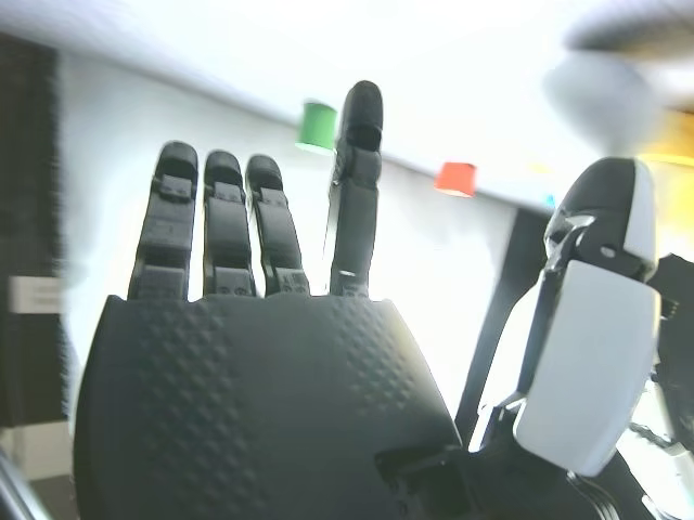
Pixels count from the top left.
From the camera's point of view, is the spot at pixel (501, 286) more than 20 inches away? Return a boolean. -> true
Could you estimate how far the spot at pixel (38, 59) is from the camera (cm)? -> About 24.5 centimetres.
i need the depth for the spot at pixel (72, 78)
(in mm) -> Maybe 249 millimetres.
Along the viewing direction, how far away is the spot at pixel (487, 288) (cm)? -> 60.3 centimetres.
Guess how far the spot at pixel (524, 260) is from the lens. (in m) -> 0.638 metres from the camera.
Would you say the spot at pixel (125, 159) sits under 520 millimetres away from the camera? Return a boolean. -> true
